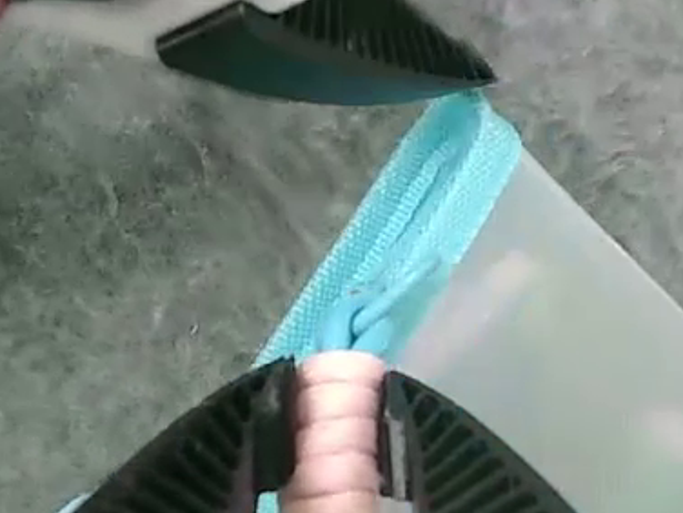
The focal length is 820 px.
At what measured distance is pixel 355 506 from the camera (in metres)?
0.12

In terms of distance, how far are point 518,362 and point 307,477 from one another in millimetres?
148

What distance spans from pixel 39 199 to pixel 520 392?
157 millimetres

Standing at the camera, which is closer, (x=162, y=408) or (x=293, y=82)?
(x=293, y=82)

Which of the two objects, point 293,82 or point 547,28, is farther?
point 547,28

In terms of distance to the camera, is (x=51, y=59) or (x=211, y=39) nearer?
(x=211, y=39)

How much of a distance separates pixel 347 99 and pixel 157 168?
4.57 inches

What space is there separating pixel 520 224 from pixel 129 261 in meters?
0.12

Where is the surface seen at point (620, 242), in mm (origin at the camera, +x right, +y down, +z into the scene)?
(94, -5, 271)

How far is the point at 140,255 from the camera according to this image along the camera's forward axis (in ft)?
0.81

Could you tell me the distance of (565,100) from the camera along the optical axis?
0.27 meters

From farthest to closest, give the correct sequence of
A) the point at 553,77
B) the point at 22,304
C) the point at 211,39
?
1. the point at 553,77
2. the point at 22,304
3. the point at 211,39

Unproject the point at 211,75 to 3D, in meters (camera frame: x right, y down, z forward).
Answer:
(-0.021, -0.029, 0.135)

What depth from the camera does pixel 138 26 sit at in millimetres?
128

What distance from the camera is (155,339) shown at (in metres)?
0.24

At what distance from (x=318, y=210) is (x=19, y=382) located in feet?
0.33

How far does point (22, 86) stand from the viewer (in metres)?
0.24

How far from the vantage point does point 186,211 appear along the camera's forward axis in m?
0.25

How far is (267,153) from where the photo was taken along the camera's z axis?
25.3 cm

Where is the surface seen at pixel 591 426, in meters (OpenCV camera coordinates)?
(0.082, 0.056, 0.264)

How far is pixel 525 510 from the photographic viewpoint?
9.7 centimetres

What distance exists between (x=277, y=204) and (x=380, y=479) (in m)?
0.14

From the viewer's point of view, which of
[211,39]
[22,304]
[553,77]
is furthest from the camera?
[553,77]
